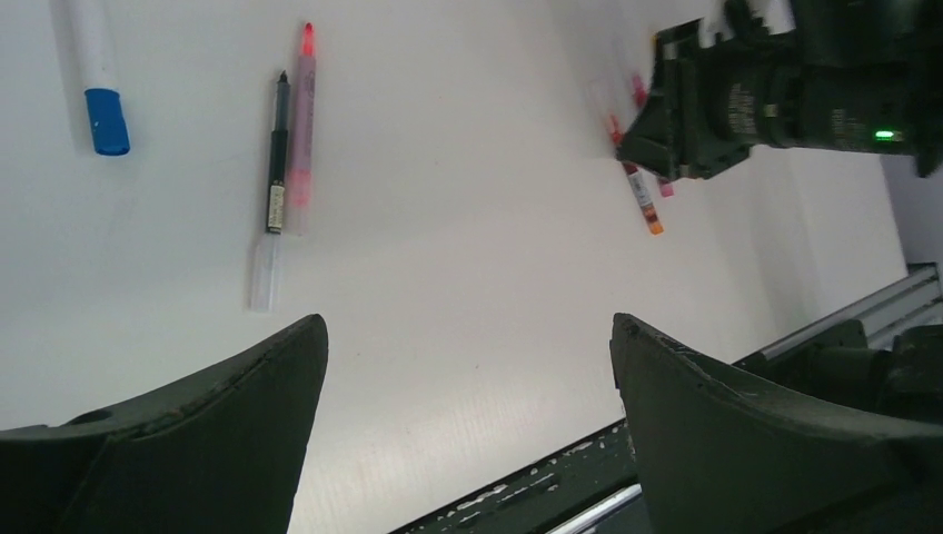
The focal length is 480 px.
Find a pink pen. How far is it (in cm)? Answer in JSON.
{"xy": [303, 122], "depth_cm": 29.8}
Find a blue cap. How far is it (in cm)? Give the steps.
Pixel: (108, 120)
Endpoints: (101, 88), (113, 155)
Span in the image = √((113 - 101)² + (155 - 88)²) = 68 px
Real span ≈ 3.5 cm
Depth = focal length · real span / span in the image = 480 · 3.5 / 68 = 24.7 cm
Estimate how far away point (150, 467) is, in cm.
6.7
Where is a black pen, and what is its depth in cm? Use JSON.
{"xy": [276, 167], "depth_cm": 29.0}
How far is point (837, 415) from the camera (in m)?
0.07
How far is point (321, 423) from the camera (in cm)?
29.4
